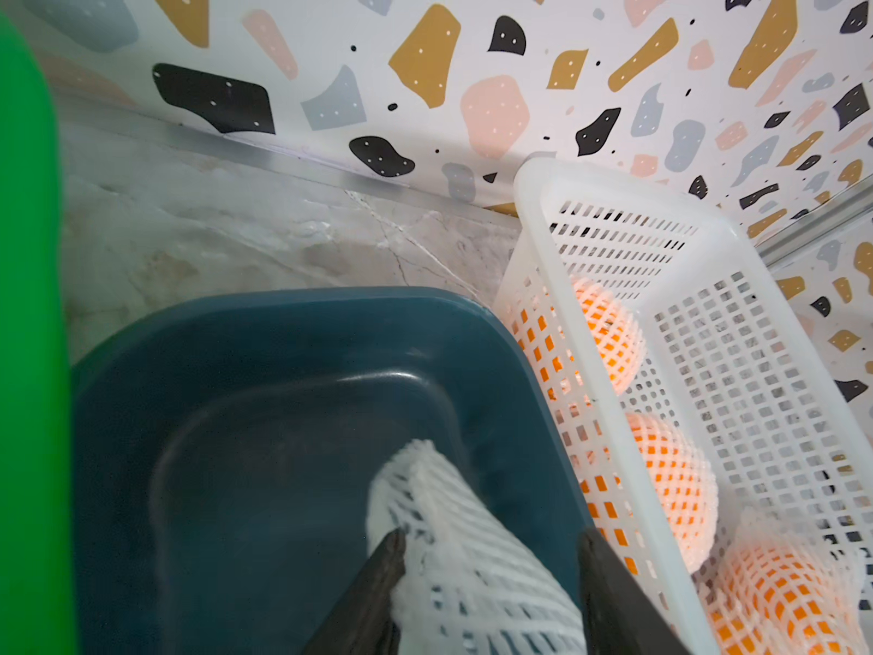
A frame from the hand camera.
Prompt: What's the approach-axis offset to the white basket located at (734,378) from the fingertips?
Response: Roughly 189 millimeters

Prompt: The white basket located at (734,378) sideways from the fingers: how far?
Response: 197 millimeters right

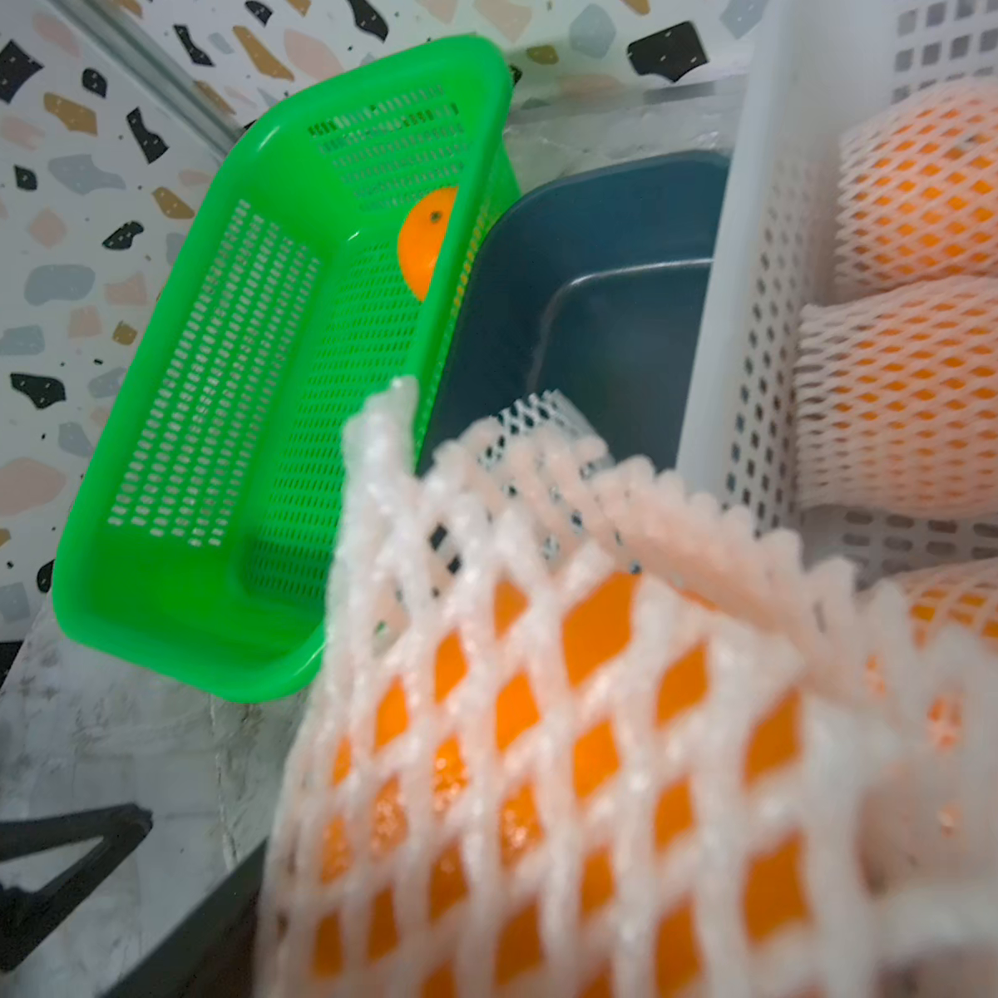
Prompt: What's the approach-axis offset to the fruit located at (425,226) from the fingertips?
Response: Roughly 320 millimeters

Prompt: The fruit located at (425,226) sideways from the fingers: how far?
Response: 98 millimeters left

